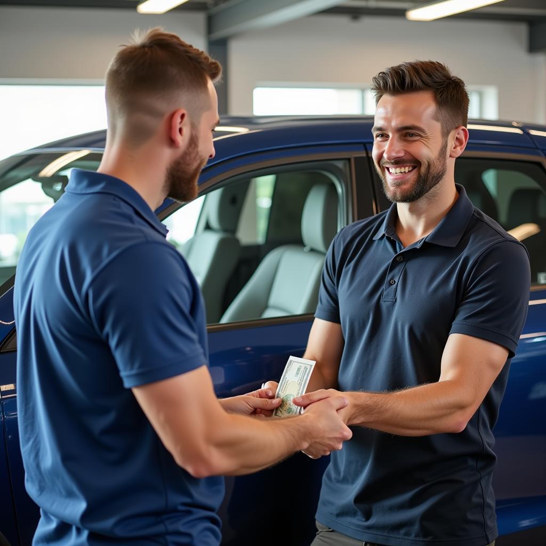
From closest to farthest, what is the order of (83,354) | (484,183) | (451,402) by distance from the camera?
(83,354), (451,402), (484,183)

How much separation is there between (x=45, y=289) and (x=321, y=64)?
10.4 m

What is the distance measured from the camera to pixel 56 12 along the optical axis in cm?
970

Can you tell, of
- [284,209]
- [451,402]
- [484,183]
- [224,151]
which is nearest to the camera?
[451,402]

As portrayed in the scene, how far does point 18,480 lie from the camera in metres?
2.01

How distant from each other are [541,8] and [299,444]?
10.5m

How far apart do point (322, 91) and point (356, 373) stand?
1017cm

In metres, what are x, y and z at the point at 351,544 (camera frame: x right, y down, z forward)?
(0.20, 0.70, 2.04)

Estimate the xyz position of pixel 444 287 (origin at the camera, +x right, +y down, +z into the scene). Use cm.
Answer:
(42, 3, 194)

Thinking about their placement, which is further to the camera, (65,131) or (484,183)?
(65,131)

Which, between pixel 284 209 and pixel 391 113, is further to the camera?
pixel 284 209

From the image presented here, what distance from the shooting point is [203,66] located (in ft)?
4.83

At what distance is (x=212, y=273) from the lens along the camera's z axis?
3.77m

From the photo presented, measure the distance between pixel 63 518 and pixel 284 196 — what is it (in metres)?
2.77

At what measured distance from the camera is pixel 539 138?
9.35ft

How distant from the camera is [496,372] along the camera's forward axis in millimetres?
1901

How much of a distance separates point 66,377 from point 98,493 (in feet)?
0.67

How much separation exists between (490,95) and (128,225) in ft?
39.0

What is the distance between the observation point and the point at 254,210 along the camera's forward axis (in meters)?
10.4

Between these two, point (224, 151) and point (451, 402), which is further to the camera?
point (224, 151)

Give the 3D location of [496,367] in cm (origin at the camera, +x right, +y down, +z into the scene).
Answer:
(53, 23, 190)

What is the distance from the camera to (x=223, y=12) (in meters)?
10.0

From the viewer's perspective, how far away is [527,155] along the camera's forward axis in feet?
9.11
